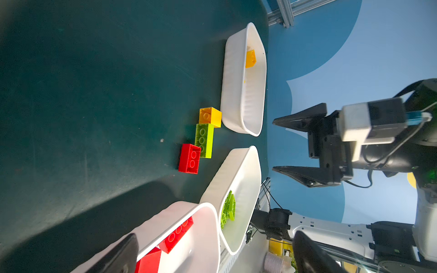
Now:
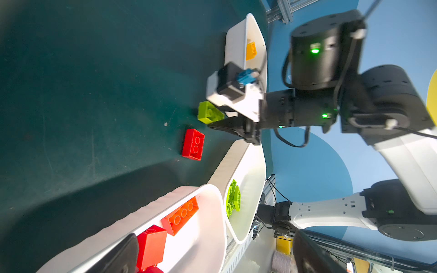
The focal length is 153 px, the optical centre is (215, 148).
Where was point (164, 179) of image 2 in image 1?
[159, 195]
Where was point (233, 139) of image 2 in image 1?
[229, 147]
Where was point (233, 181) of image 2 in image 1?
[229, 192]
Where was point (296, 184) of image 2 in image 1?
[290, 188]
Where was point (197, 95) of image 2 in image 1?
[194, 107]
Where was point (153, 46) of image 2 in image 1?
[150, 61]
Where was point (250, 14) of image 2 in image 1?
[251, 23]
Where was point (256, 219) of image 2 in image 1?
[250, 225]
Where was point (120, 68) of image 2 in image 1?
[115, 88]
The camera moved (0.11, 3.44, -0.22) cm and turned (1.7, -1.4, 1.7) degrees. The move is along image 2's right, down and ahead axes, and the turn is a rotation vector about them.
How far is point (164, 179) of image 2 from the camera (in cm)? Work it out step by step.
Match in image 1: (159, 195)
Lens distortion: small
Corrected for the turn = (159, 195) rotated by (-1.7, 1.4, -1.7) degrees = (164, 201)
Shift in y = 201 - 179 = 22 px
Pixels from centre = 201 - 148 = 53 px
Depth = (focal length * move down - pixels from centre * move ahead) / shift = (153 * 3.44 - 53 * (-0.22)) / 22 = (526.32 - (-11.66)) / 22 = 537.98 / 22 = 24.5 cm
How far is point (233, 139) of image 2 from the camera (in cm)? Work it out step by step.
Match in image 1: (229, 147)
Lens distortion: small
Corrected for the turn = (229, 147) rotated by (-1.7, 1.4, -1.7) degrees = (233, 151)
Shift in y = 151 - 139 = 12 px
Pixels from centre = 151 - 148 = 3 px
Depth = (focal length * move down - pixels from centre * move ahead) / shift = (153 * 3.44 - 3 * (-0.22)) / 12 = (526.32 - (-0.66)) / 12 = 526.98 / 12 = 43.9 cm
